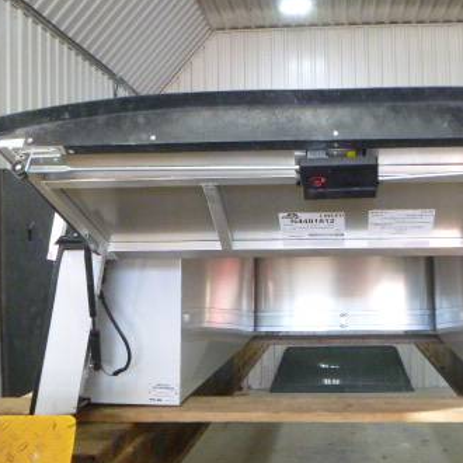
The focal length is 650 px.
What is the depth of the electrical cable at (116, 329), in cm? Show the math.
Edge pixels: (103, 289), (115, 377)
Actual span: about 24.4 cm
Apparent span = sqrt((115 - 103)^2 + (377 - 289)^2) = 89 px
Distance from the camera = focal length * actual span / apparent span = 650 * 24.4 / 89 = 178.2 cm
